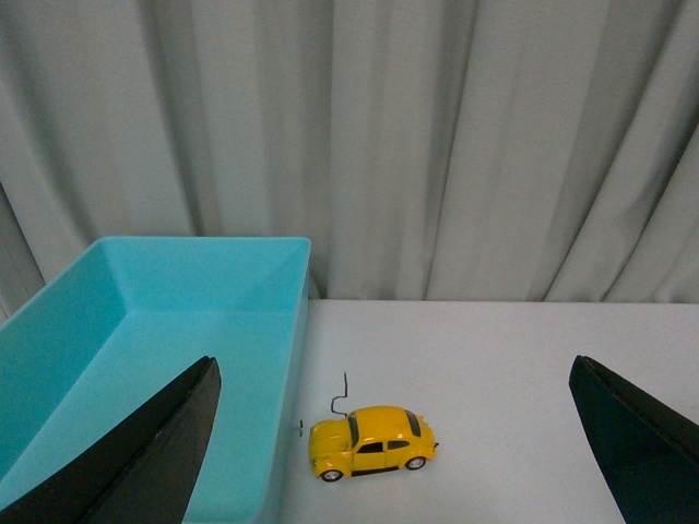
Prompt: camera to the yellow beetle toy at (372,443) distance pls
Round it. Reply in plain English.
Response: Close to 0.34 metres.

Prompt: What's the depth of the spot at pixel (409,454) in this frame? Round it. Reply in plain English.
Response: Roughly 0.35 metres from the viewpoint.

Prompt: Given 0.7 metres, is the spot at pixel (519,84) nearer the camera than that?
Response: Yes

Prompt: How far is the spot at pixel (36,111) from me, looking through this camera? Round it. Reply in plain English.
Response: 0.43 metres, roughly.

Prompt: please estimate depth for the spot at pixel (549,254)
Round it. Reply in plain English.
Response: It's 0.53 metres away.

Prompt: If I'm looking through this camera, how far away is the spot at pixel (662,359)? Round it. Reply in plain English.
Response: 0.48 metres or so.

